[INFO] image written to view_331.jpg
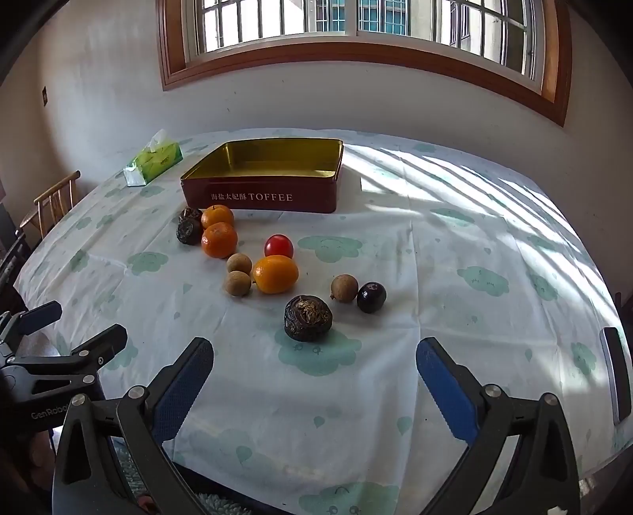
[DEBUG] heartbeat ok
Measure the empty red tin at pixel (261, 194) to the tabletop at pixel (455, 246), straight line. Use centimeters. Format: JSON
{"value_cm": 26.1}
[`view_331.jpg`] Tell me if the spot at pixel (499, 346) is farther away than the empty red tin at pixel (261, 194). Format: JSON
{"value": false}
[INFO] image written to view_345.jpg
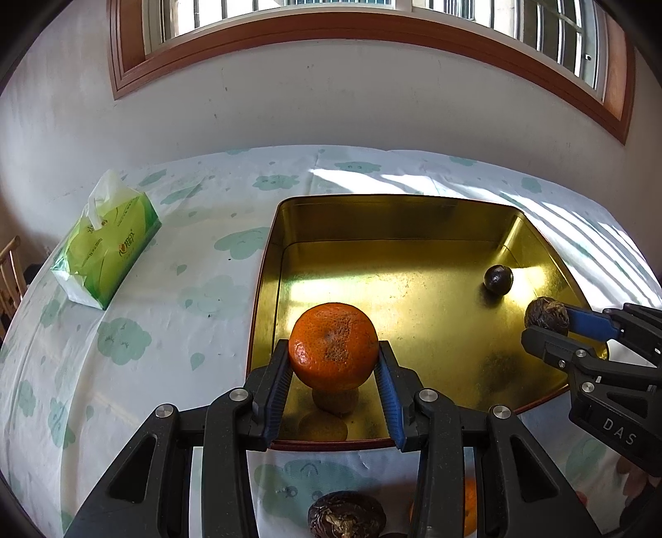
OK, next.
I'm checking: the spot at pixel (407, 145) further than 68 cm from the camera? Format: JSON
{"value": false}
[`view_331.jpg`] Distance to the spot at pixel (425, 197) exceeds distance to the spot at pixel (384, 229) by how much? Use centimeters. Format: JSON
{"value_cm": 5.9}
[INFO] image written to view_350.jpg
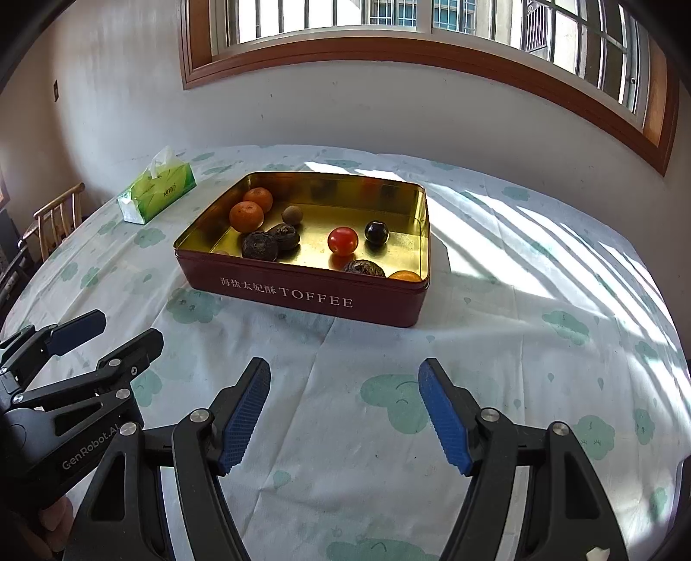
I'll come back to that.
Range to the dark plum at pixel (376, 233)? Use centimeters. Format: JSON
{"value_cm": 28.0}
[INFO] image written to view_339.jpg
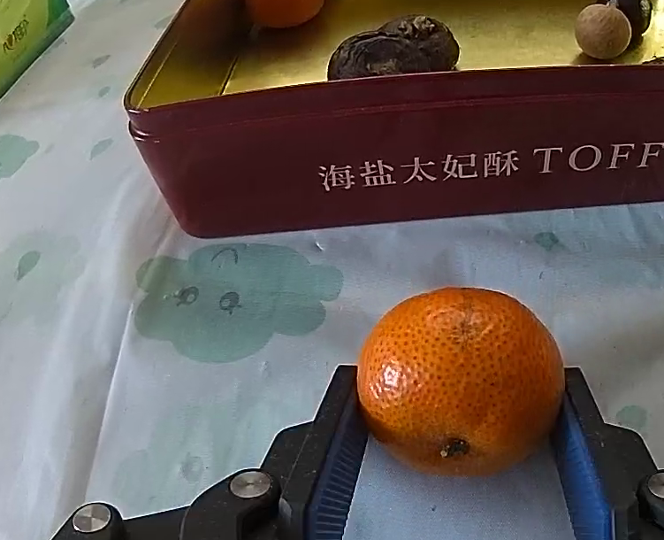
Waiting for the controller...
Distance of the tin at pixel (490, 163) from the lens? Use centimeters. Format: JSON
{"value_cm": 14.5}
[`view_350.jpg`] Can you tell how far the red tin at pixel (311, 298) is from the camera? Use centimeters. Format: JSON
{"value_cm": 21.7}
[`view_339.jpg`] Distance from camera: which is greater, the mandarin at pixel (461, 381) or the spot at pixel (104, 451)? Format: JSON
{"value": "spot at pixel (104, 451)"}
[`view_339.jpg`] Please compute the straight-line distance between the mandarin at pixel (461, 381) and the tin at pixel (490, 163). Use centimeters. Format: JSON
{"value_cm": 7.4}
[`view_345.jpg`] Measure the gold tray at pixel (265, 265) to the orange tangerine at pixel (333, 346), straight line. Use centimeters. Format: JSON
{"value_cm": 7.3}
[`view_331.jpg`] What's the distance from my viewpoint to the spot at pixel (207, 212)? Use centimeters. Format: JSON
{"value_cm": 27.6}
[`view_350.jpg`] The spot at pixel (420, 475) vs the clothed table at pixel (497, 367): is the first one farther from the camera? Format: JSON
{"value": false}
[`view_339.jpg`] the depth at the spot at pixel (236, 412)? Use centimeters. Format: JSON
{"value_cm": 13.9}
